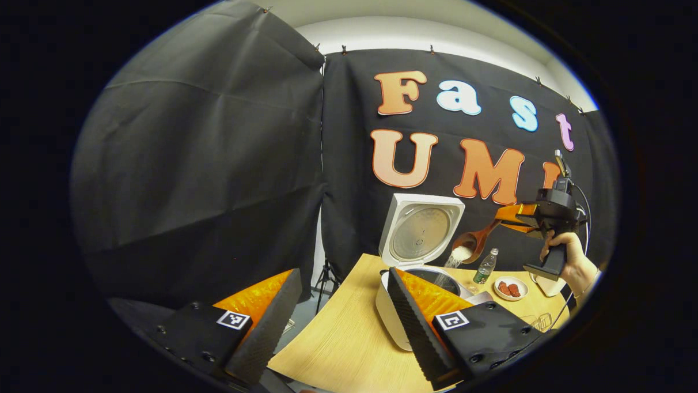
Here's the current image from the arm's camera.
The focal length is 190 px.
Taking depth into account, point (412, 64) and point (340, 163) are 77.8 centimetres apart.
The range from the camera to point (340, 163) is 94.7 centimetres.
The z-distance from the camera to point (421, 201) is 37.7 centimetres.
